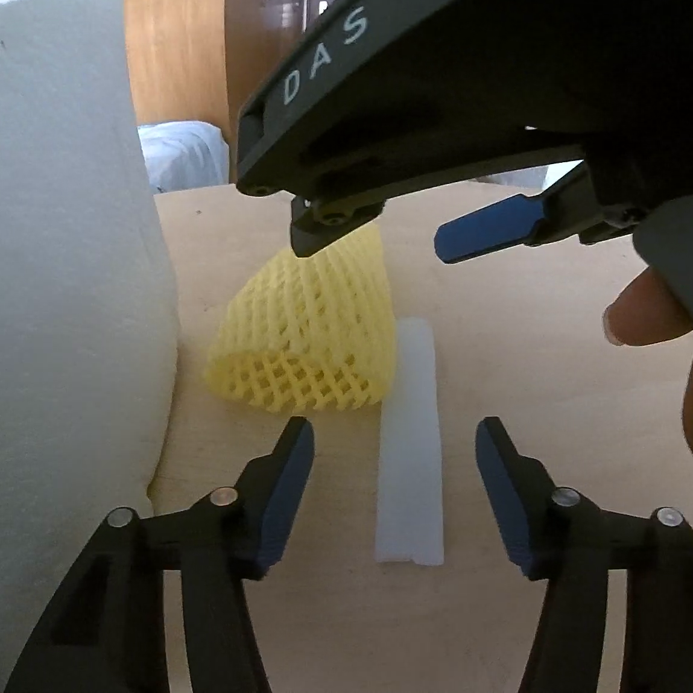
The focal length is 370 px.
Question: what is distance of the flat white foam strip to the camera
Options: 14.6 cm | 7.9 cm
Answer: 14.6 cm

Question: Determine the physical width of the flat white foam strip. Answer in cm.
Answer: 2.6 cm

